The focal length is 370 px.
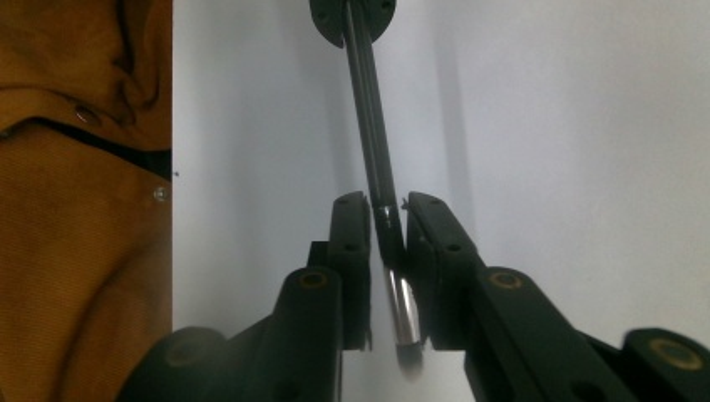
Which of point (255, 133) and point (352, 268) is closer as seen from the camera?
point (352, 268)

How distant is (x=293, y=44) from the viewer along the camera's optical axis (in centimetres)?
16.1

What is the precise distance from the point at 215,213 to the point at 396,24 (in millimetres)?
115

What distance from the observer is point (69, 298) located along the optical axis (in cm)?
19.5

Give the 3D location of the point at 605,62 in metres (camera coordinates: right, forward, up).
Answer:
(0.103, 0.148, 0.056)

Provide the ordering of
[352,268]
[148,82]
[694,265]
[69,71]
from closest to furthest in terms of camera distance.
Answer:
[352,268], [694,265], [69,71], [148,82]

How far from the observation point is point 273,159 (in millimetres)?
161

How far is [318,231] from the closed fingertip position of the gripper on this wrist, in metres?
0.052

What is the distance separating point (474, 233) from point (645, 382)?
0.102m

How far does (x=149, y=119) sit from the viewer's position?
24.5cm

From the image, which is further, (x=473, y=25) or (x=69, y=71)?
(x=69, y=71)

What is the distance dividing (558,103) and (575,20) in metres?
0.035

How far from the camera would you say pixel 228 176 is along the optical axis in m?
0.162

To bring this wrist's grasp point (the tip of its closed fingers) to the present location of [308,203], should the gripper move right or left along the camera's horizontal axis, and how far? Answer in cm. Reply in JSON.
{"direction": "left", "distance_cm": 2.9}

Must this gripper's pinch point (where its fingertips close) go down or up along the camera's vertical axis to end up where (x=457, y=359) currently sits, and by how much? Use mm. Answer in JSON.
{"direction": "down", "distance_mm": 60}

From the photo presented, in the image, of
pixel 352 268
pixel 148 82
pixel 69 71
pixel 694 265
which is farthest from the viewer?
pixel 148 82

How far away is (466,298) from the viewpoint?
0.071 m

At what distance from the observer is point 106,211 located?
0.210 meters

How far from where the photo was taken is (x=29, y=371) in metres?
0.187

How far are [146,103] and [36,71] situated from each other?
60 mm

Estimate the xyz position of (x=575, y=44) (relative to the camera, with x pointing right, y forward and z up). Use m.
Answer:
(0.092, 0.150, 0.065)

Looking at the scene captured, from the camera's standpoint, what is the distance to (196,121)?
164 millimetres

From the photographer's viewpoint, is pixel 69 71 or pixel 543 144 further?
pixel 69 71

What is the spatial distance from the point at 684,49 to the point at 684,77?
0.45 inches

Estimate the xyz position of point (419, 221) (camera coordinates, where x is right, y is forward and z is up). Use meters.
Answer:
(0.015, 0.086, -0.005)

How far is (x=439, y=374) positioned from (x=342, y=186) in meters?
0.089

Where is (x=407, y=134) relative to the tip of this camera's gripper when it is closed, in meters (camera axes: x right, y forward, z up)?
(0.014, 0.044, 0.034)
